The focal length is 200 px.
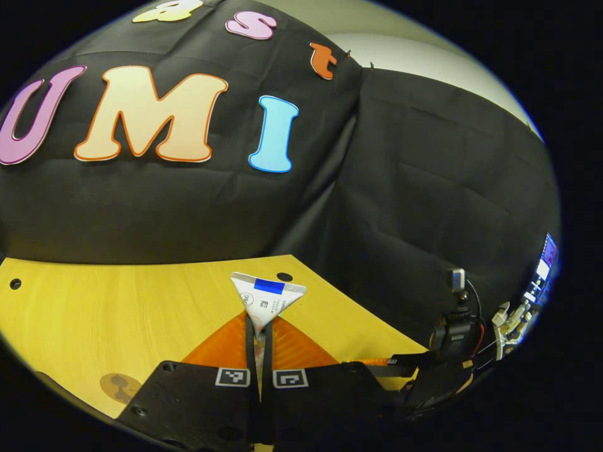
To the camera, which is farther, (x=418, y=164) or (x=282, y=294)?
(x=418, y=164)

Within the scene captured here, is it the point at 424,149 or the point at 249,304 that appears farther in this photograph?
the point at 424,149

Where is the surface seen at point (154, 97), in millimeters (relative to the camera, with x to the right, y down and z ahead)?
(-314, -348, 276)

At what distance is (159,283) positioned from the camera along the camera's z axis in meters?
0.390

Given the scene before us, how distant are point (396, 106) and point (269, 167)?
597mm

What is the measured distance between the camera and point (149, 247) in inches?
16.55

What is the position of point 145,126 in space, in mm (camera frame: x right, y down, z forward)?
(-336, -266, 299)

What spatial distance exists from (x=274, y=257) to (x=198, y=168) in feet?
1.493

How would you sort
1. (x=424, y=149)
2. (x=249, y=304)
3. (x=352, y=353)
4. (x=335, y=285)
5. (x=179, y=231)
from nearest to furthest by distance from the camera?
(x=249, y=304) → (x=352, y=353) → (x=179, y=231) → (x=424, y=149) → (x=335, y=285)

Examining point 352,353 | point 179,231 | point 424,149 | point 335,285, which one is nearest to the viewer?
point 352,353

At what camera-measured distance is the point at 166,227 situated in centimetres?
43.8

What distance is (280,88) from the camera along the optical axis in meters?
0.508

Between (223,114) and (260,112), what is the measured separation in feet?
0.399

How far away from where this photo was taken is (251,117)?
48.9 cm

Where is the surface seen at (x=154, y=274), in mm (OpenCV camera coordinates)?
(-380, 148, 412)

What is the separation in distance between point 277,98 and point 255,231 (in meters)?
0.501

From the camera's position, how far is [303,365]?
77 millimetres

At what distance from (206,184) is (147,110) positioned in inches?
10.96

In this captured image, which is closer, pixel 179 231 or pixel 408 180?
pixel 179 231

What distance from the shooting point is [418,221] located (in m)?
0.619

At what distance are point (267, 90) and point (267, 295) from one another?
643mm

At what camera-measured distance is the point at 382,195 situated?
2.246ft

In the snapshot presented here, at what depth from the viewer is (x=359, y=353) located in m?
0.372
